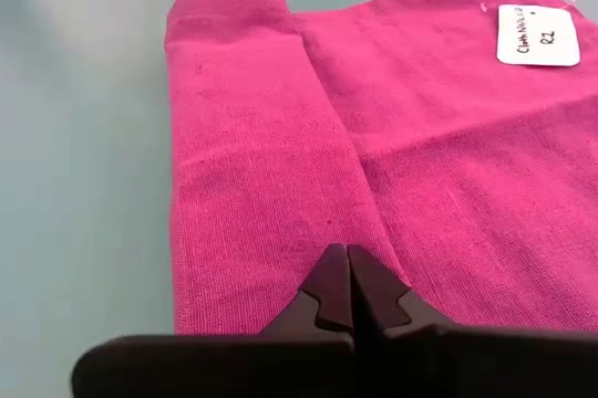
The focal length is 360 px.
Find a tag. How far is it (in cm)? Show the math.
Position in the image: (538, 42)
Opposite edges: (499, 34), (576, 36)
Span in the image = sqrt((576 - 499)^2 + (36 - 34)^2) = 77 px
True span ≈ 4.4 cm
Distance = focal length * true span / span in the image = 360 * 4.4 / 77 = 20.6 cm
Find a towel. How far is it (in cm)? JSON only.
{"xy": [365, 137], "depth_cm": 17.3}
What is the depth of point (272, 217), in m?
0.132
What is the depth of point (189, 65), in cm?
18.7
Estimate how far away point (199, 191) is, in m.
0.137
